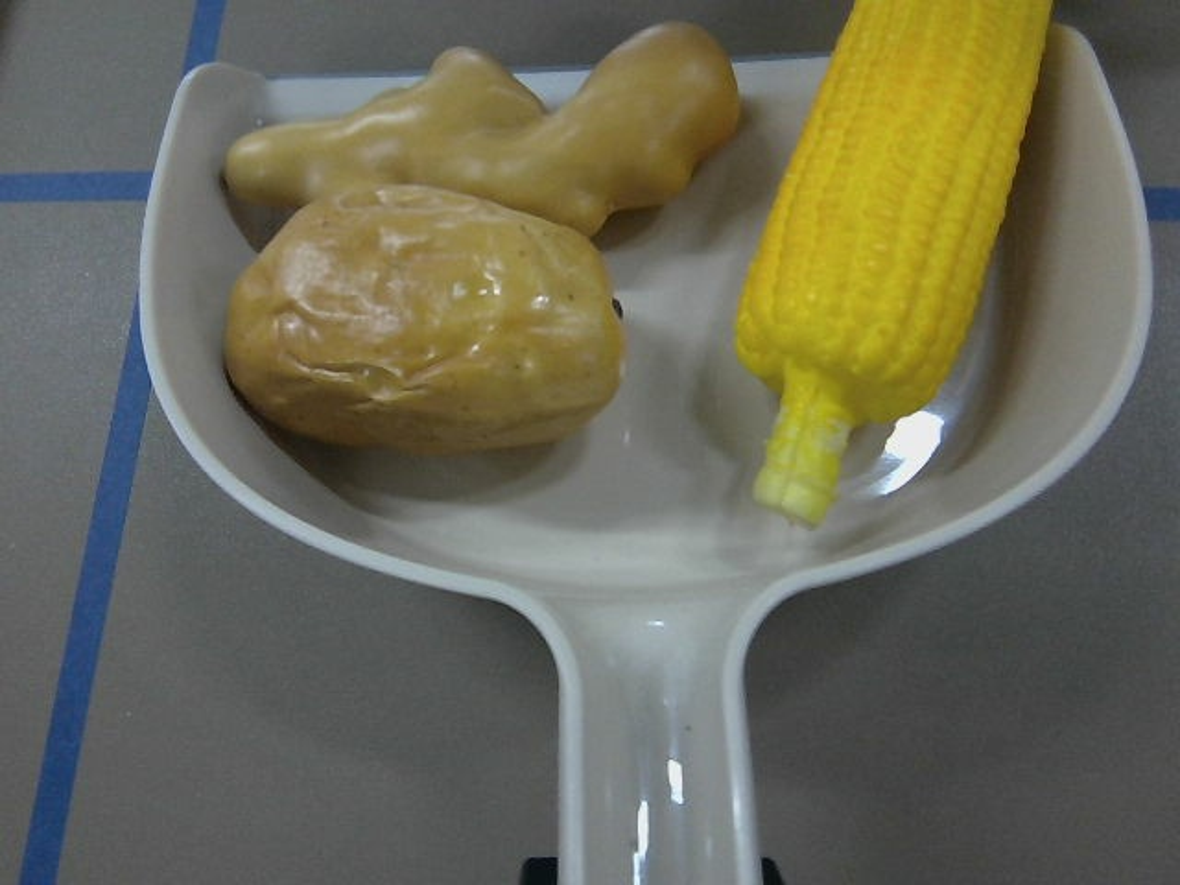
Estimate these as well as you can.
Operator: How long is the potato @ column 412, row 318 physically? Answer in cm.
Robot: Best guess, 9 centimetres.
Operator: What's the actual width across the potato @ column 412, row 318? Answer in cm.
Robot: Looks like 6 centimetres.
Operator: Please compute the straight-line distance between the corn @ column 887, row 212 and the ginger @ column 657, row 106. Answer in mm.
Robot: Around 61 millimetres.
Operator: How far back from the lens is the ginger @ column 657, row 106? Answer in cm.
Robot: Roughly 21 centimetres.
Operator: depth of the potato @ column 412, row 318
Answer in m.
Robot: Looks like 0.18 metres.
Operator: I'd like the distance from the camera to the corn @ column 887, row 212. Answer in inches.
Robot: Estimated at 7 inches.
